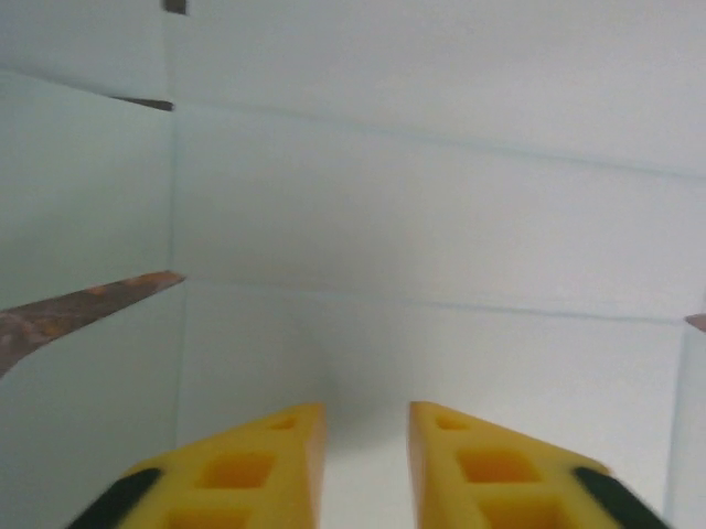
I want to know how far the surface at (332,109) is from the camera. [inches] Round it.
4
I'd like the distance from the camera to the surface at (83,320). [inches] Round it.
4
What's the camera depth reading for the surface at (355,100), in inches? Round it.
4
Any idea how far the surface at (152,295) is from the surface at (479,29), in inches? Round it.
4
